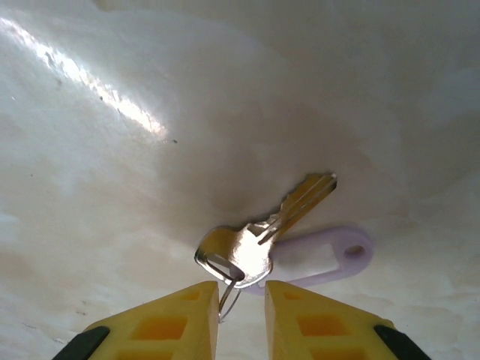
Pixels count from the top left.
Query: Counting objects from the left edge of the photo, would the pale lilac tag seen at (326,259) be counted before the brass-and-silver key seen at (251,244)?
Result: no
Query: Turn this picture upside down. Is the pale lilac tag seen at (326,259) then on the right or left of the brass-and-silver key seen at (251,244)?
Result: left
